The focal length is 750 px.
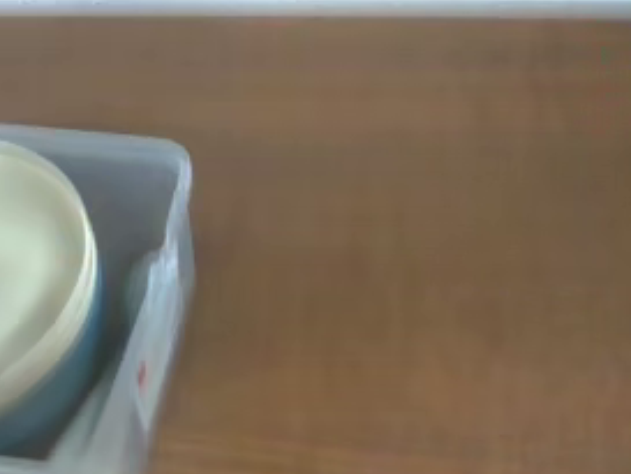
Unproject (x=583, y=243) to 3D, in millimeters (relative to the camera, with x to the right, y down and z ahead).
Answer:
(168, 5, 482)

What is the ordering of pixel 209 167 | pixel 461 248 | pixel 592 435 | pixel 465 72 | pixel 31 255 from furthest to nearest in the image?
1. pixel 465 72
2. pixel 209 167
3. pixel 461 248
4. pixel 31 255
5. pixel 592 435

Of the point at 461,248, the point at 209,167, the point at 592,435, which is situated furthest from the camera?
the point at 209,167

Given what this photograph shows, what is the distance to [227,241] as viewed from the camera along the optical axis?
19.21 inches

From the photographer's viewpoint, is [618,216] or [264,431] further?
[618,216]

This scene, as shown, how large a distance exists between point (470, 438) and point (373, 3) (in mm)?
390

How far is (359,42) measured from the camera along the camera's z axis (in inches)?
24.13

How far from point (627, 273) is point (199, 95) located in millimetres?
327

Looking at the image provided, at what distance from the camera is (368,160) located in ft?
1.74

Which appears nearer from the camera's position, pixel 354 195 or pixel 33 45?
pixel 354 195

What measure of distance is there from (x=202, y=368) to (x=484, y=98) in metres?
0.29

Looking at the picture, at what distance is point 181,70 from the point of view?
0.60 meters

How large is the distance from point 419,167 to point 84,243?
244 millimetres

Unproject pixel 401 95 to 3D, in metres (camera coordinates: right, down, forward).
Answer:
(0.063, -0.106, 0.572)

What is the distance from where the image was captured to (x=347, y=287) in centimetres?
46.4

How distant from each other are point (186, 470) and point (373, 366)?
11.9cm

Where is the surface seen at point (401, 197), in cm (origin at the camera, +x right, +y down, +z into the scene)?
(5.7, -2.6, 50.9)

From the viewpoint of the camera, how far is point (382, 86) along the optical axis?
58.0 centimetres

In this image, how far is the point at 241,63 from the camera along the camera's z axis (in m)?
0.60

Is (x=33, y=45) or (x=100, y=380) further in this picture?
(x=33, y=45)

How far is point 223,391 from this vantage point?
420 millimetres

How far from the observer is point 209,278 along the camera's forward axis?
469 millimetres

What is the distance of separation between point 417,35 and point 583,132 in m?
0.16
